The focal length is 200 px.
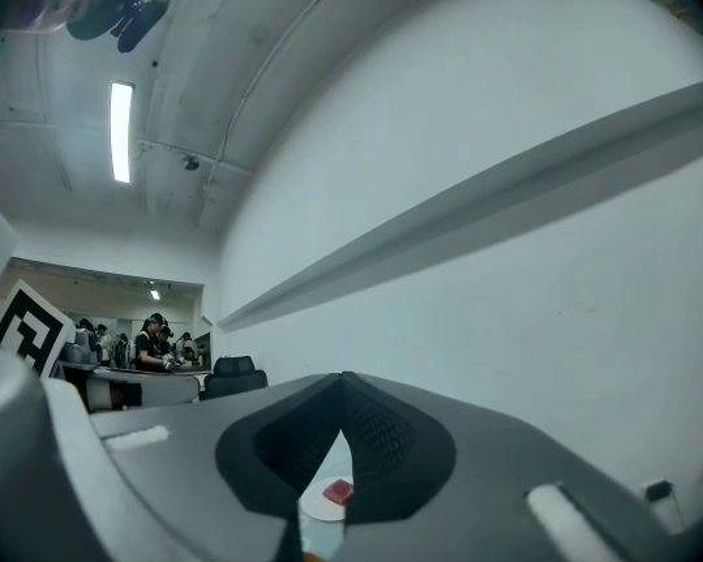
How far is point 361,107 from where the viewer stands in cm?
84.6

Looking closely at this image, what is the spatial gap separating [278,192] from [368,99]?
915 millimetres

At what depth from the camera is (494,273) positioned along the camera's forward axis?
565 millimetres

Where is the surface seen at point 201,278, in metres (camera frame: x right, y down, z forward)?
(-2.421, -0.044, 2.717)

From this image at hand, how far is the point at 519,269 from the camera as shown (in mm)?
512

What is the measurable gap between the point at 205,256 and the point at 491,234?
3660 millimetres

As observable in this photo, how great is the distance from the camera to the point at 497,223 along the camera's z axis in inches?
22.45

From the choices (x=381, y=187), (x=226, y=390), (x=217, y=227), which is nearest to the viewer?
(x=381, y=187)

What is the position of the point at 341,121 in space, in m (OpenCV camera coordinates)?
(-0.054, -0.915, 0.953)

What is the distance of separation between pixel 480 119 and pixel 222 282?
3.019m

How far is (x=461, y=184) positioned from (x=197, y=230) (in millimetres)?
3721

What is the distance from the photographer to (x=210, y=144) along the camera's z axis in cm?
155.9

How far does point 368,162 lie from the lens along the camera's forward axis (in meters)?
0.775

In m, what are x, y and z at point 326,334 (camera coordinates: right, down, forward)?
(-0.138, 0.300, 1.077)

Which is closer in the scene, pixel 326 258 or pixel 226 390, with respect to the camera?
pixel 326 258

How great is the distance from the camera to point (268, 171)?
1.666 m

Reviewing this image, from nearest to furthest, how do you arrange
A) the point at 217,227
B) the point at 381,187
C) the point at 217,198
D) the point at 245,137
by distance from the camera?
1. the point at 381,187
2. the point at 245,137
3. the point at 217,198
4. the point at 217,227

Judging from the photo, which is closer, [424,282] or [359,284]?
[424,282]

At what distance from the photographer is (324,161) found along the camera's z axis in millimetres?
1011

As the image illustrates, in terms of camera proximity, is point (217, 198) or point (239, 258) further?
point (217, 198)

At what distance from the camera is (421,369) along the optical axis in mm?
686

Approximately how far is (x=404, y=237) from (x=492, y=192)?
1.240 feet

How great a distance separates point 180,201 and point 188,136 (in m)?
1.261
